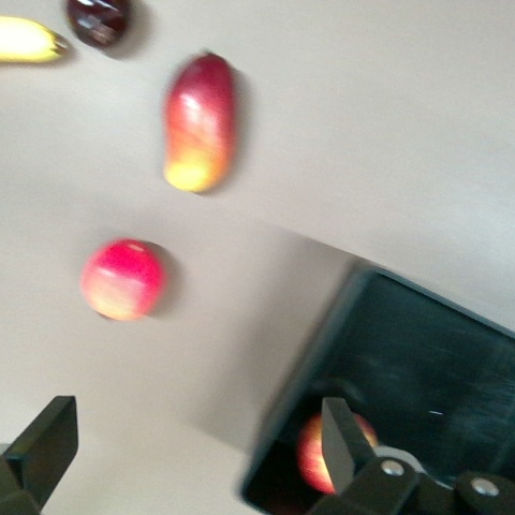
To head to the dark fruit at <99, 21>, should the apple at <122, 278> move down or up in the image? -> Up
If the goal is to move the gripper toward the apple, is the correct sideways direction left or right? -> Left
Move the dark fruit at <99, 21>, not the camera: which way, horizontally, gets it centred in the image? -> Right
